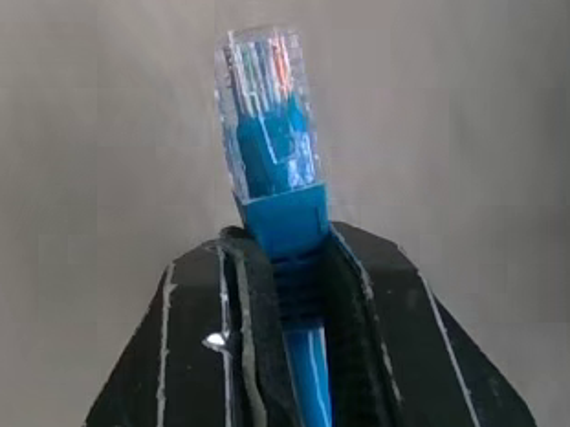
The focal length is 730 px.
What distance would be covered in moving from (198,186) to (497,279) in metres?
0.053

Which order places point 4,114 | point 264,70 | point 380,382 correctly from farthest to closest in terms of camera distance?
point 4,114
point 264,70
point 380,382

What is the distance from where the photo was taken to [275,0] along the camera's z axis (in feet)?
0.407

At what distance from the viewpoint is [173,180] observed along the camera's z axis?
0.126m

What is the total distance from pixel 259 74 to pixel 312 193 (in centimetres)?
1.7

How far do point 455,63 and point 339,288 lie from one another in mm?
59

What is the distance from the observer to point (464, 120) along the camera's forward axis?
0.411 feet

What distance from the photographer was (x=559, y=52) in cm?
12.4

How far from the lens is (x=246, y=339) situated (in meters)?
0.071

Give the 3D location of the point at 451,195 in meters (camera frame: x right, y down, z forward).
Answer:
(0.028, -0.003, 0.126)

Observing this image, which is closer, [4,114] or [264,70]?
[264,70]

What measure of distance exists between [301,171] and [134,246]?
0.047m

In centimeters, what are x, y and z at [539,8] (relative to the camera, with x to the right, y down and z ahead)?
(4.2, -3.4, 12.3)

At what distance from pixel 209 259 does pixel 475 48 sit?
2.57 inches

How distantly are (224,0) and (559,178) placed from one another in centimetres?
6.4

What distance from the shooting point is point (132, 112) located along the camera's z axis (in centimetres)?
12.6

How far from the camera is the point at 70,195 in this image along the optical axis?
12.7 cm

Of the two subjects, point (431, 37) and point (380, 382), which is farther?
point (431, 37)

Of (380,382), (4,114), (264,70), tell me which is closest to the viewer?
(380,382)

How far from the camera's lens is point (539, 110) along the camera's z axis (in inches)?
4.91

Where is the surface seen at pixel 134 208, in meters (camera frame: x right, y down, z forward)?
(-0.027, -0.001, 0.127)

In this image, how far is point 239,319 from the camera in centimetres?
7.3
